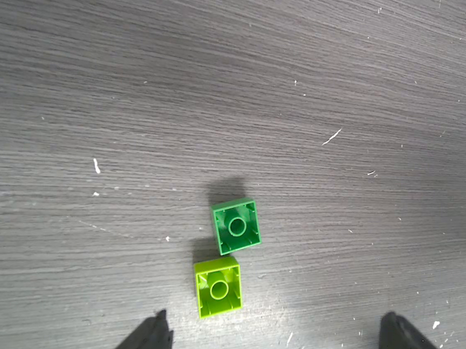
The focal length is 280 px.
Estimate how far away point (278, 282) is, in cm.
24.1
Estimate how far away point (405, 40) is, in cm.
27.6
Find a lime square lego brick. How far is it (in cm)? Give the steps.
Position in the image: (219, 293)
Opposite edges: (196, 289), (240, 284)
Span in pixels = √((240 − 196)² + (289 − 284)²) = 44 px
Real span ≈ 3.3 cm
Distance = focal length × real span ÷ span in pixels = 280 × 3.3 ÷ 44 = 21.0 cm
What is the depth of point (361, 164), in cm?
26.5
